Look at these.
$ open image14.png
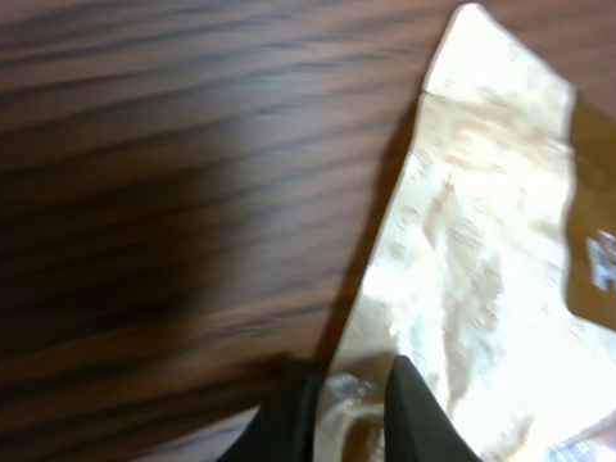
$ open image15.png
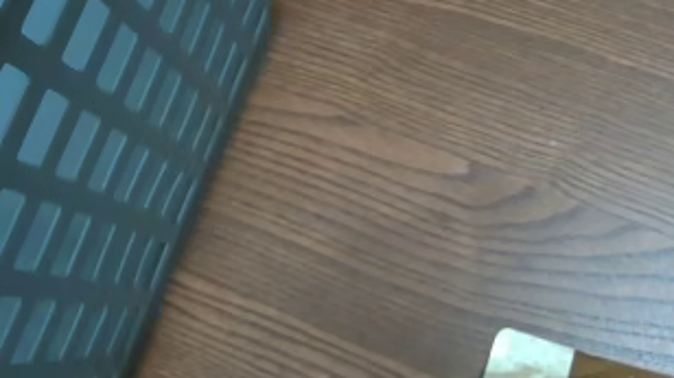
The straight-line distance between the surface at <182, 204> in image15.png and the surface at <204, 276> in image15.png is 0.054 m.
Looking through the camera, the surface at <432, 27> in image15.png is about 0.437 m away.
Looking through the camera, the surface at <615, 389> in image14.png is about 0.109 m away.
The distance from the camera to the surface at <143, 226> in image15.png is 0.363 m.
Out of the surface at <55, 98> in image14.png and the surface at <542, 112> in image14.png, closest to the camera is the surface at <55, 98> in image14.png.
